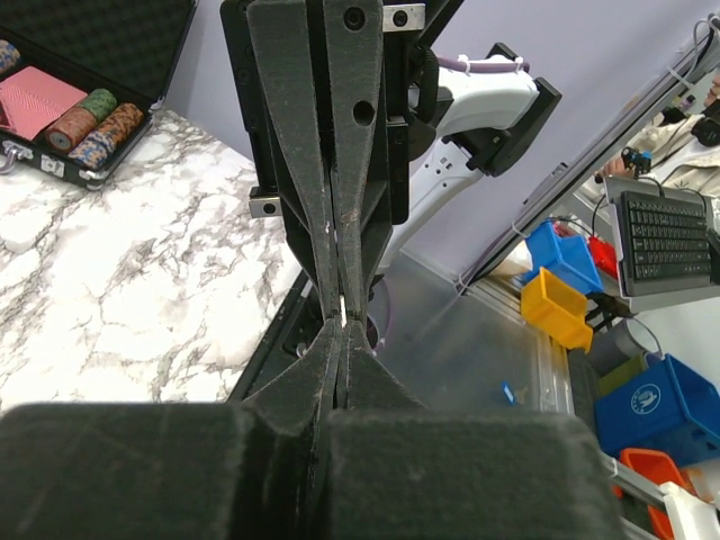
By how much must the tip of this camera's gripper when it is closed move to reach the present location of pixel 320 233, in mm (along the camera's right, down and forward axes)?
(-9, -34, 9)

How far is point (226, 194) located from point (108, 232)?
21.8cm

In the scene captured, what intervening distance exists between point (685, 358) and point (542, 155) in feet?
7.572

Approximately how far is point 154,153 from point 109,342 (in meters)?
0.373

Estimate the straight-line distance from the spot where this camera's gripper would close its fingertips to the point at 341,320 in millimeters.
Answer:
4

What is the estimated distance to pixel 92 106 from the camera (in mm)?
681

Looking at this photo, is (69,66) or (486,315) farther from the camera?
(486,315)

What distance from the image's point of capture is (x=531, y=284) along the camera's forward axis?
1.048 m

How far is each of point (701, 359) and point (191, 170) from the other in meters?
2.727

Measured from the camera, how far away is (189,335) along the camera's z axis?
57.7 cm

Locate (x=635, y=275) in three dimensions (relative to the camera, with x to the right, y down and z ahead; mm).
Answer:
(373, 0, 599)

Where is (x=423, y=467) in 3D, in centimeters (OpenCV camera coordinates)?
(0.4, 1.4, 3.1)

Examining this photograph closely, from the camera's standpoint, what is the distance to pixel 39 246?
54.8cm

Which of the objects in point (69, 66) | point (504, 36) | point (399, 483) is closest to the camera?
point (399, 483)

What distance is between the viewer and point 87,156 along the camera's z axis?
617mm

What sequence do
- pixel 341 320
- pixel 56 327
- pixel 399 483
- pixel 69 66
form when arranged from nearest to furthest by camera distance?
pixel 399 483
pixel 341 320
pixel 56 327
pixel 69 66

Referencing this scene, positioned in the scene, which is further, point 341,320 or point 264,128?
point 264,128

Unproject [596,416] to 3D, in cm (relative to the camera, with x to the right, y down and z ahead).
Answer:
(123.0, 74.4, 229.8)

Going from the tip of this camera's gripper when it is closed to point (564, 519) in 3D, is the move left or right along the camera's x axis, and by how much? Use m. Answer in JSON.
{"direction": "right", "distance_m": 0.020}

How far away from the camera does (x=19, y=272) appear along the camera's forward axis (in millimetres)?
517

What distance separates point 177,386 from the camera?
528mm

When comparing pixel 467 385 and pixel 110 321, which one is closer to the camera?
pixel 110 321

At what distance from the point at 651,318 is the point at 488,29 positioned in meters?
2.687

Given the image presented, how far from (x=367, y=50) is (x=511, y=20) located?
0.626m

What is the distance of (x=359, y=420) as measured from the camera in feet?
0.109

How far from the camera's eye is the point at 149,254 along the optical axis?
0.621 meters

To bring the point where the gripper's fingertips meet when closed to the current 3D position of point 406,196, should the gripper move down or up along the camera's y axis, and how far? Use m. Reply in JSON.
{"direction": "up", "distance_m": 0.057}
